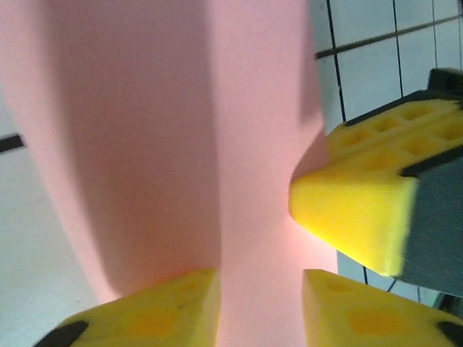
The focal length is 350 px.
Is the paper at (152,103) left or right of the gripper, and by how much? I need it in cm.
left by 3.3 centimeters

How far ahead of your fingertips is the paper at (152,103), counting only the way the gripper faces? I need it in cm.
about 3.4 centimeters

Would you say the end effector should go up or down, in its camera view, to point directly at the paper at (152,103)?
up

